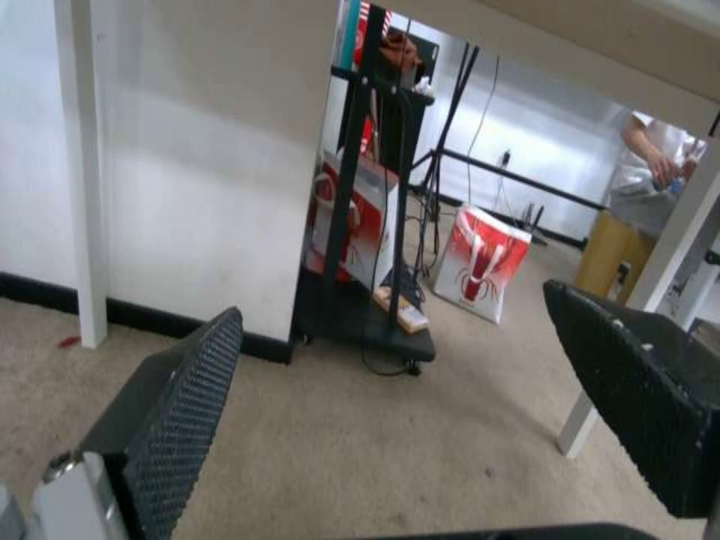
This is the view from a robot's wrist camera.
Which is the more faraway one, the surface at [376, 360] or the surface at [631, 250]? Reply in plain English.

The surface at [631, 250] is deeper.

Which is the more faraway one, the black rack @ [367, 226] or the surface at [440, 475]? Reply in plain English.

The black rack @ [367, 226] is deeper.

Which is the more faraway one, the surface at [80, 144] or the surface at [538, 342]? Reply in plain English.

The surface at [538, 342] is deeper.

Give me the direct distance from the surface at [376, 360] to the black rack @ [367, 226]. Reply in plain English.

Roughly 29.0 cm.

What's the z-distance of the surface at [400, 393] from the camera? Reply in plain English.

The depth is 97.1 cm.

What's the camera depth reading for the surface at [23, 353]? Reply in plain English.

Somewhere near 72.7 cm.

